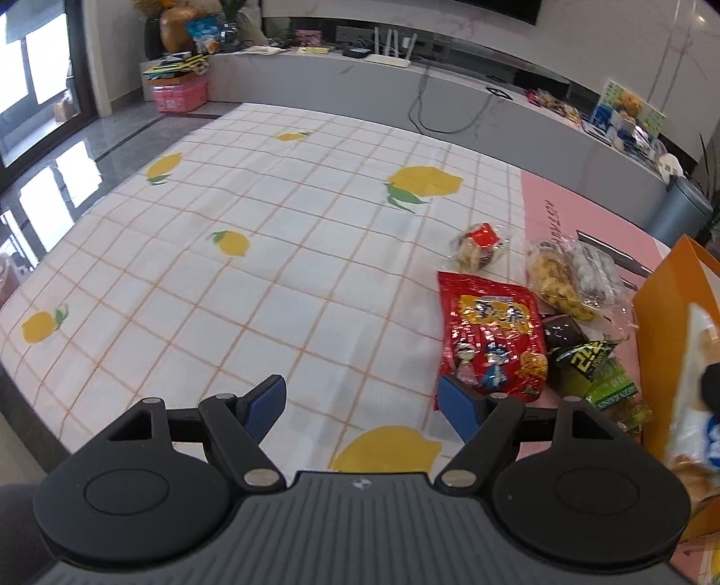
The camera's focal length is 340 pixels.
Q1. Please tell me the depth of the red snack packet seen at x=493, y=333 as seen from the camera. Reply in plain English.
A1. That's 8.7 inches.

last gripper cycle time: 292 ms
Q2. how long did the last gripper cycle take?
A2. 292 ms

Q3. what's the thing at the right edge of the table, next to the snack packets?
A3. It's an orange-yellow box, partly cut off by the frame.

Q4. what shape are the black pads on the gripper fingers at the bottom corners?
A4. They're rounded, roughly oval.

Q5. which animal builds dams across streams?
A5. the beaver

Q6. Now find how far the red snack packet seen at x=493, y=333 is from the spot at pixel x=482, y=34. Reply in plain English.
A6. Around 62.8 inches.

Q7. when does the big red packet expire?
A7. can't tell from the photo

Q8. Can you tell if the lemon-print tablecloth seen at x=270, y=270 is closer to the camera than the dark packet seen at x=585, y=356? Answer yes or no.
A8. No

